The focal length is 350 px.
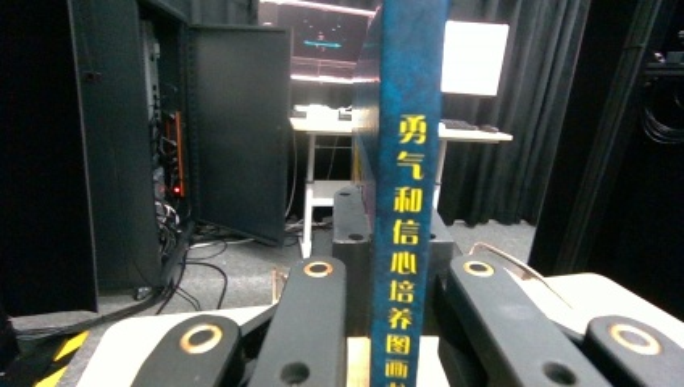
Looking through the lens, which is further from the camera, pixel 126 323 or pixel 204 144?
pixel 204 144

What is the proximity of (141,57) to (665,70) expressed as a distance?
180.3 centimetres

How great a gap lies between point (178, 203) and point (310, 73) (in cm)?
95.9

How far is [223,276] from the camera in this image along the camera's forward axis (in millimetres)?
1689

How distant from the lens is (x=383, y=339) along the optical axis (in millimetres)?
72

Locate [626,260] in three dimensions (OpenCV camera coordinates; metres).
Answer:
(1.156, 0.269, 1.407)

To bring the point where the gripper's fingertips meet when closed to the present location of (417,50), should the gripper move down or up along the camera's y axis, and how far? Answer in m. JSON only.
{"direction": "up", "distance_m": 0.030}

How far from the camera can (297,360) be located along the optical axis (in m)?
0.050

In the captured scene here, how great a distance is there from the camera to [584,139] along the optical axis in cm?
136.9

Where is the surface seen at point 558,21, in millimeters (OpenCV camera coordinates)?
(1397, -1112, 2231)

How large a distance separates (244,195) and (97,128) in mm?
716

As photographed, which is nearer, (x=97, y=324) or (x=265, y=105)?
(x=97, y=324)

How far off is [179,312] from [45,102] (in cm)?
87.8

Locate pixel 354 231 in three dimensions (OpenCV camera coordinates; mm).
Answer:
(3, 9, 88)

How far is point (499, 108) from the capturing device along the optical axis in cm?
235.2

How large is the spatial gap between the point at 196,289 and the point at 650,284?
185.1cm

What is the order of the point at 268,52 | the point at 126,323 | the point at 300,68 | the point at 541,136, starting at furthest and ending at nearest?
the point at 541,136, the point at 300,68, the point at 268,52, the point at 126,323

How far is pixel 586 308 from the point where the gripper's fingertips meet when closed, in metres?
0.595

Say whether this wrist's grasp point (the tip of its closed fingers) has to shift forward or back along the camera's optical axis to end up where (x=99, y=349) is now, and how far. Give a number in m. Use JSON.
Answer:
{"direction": "forward", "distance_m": 0.283}

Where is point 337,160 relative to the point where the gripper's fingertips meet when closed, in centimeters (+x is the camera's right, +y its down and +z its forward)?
(-3.4, -20.1, 190.7)

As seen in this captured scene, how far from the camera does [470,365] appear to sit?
0.220 ft

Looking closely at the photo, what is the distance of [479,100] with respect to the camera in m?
2.262

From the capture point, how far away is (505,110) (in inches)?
92.56

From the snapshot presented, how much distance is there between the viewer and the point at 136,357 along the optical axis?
0.389 metres

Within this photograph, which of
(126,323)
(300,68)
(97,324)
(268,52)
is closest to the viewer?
(126,323)

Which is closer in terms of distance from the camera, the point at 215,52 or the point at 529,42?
the point at 215,52

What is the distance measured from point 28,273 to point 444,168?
216.8 cm
